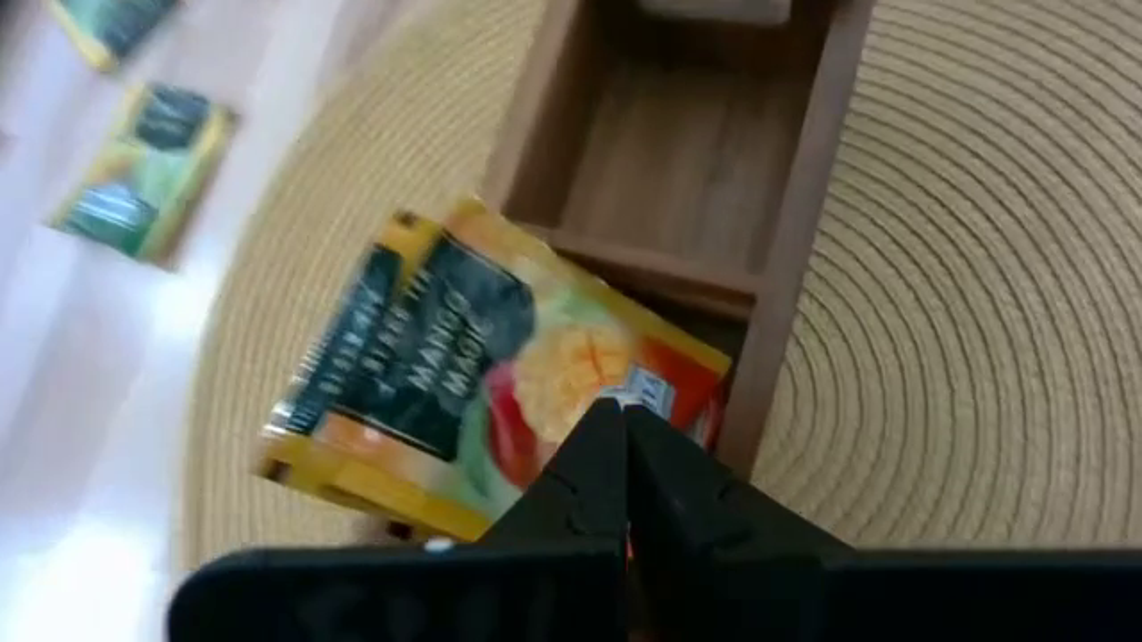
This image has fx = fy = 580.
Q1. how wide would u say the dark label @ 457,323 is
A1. A grasp on the dark label @ 457,323 requires a jaw opening of about 2.3 cm.

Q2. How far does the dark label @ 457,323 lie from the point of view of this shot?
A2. The camera is separated from the dark label @ 457,323 by 12.3 cm.

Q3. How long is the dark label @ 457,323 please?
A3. The longest measurement of the dark label @ 457,323 is around 4.2 cm.

